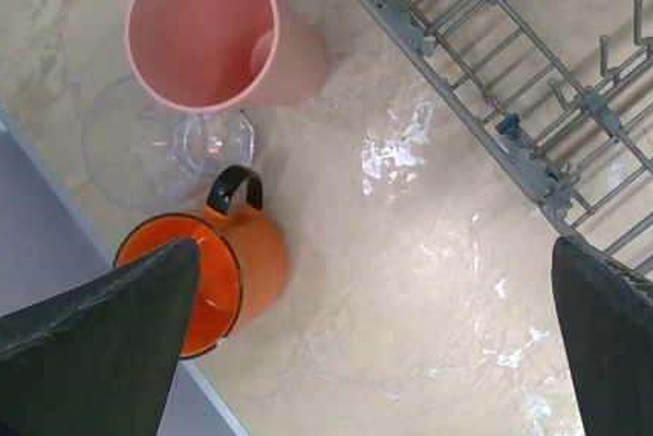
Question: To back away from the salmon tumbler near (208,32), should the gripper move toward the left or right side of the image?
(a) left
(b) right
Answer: (b) right

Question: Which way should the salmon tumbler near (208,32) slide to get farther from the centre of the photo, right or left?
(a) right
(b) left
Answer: (b) left

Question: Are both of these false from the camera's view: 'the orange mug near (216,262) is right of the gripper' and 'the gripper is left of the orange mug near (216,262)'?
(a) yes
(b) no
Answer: (a) yes

